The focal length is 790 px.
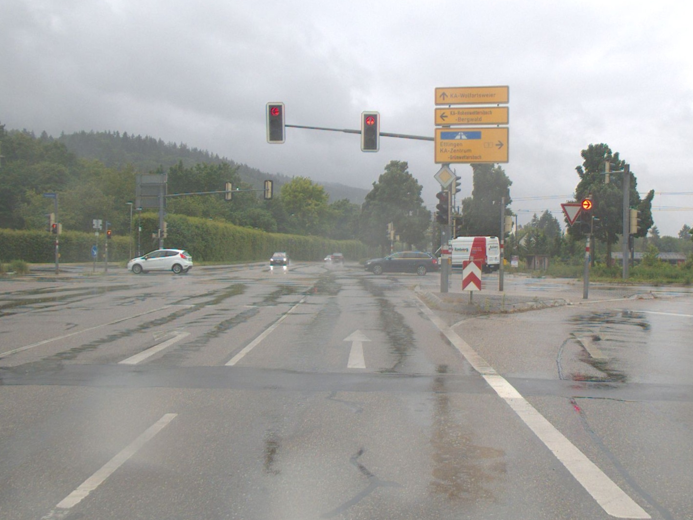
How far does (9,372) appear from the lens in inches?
376

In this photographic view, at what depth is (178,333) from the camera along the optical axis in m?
14.0

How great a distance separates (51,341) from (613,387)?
850 cm

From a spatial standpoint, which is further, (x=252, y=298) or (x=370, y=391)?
(x=252, y=298)

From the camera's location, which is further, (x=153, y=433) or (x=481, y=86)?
(x=481, y=86)

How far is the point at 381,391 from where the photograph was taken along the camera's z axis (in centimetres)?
868

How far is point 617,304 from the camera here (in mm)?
24773

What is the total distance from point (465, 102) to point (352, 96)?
396 centimetres

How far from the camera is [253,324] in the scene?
15811mm

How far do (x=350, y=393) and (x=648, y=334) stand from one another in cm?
935

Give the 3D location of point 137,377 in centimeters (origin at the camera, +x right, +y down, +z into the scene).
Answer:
(-243, 130, 934)

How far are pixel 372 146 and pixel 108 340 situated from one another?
54.0 ft

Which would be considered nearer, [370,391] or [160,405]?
[160,405]

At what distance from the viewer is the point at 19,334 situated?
14054mm

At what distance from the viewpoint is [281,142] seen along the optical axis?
27.9 m

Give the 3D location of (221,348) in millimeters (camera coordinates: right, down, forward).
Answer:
(-1871, 1264, 11939)

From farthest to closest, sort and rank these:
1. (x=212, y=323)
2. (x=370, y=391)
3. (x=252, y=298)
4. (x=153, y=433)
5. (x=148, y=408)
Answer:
1. (x=252, y=298)
2. (x=212, y=323)
3. (x=370, y=391)
4. (x=148, y=408)
5. (x=153, y=433)

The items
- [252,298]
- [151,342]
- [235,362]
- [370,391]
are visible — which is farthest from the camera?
[252,298]

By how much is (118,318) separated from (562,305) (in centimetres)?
1324

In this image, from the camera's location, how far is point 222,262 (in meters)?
75.2

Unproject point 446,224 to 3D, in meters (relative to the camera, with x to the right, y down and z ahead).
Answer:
(2.62, -0.89, 20.69)

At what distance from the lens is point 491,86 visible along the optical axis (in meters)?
27.4

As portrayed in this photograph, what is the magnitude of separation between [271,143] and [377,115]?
3855 millimetres
